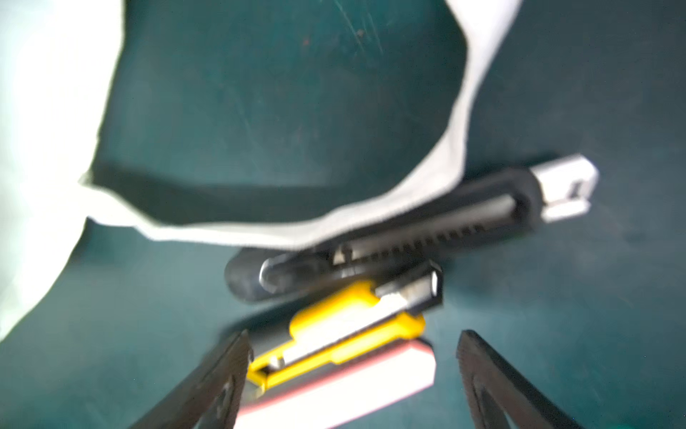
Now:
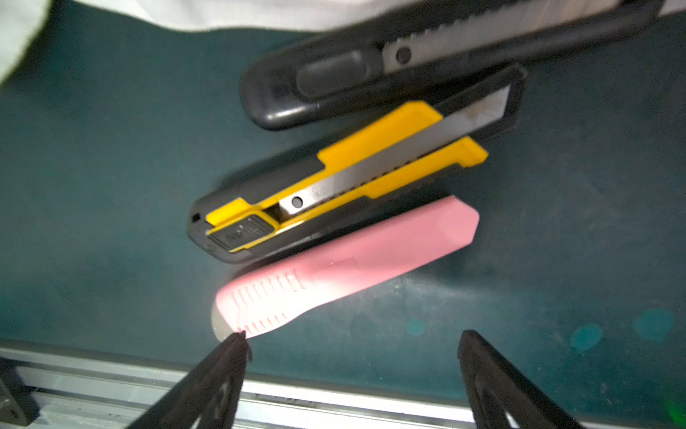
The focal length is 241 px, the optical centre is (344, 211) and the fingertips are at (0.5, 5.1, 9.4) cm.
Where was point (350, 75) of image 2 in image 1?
[305, 272]
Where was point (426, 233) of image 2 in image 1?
[390, 378]
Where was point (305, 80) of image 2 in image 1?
[271, 275]
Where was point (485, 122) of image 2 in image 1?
[417, 300]
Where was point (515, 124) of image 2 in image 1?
[442, 300]
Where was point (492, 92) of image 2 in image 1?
[418, 279]
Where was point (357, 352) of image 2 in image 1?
out of view
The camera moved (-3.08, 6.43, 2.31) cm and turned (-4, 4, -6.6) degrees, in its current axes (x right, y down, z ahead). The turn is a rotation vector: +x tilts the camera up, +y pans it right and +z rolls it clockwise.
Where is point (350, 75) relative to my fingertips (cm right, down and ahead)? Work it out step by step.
Match in image 1: (305, 272)
Lens distortion: small, but non-square pixels can throw off triangulation
Estimated depth ≈ 9.2 cm
Right of the camera ≈ 0.2 cm
Down from the camera ≈ -4.8 cm
Offset = (right, down, depth) - fingertips = (0.2, -4.8, 9.2) - (0.5, 5.1, 9.4) = (-0.3, -9.9, -0.2) cm
Would the fingertips close on that exact spot? no
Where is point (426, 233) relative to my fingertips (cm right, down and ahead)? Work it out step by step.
Match in image 1: (390, 378)
Lens distortion: small, but non-square pixels can throw off triangulation
Estimated depth ≈ 11.0 cm
Right of the camera = (x - centre x) × depth / focal length = (426 - 344) × 11.0 / 241 = 3.7 cm
Down from the camera = (y - centre y) × depth / focal length = (233 - 211) × 11.0 / 241 = 1.0 cm
Offset = (right, down, depth) - fingertips = (3.7, 1.0, 11.0) - (0.5, 5.1, 9.4) = (3.2, -4.1, 1.6) cm
Would the fingertips close on that exact spot? no
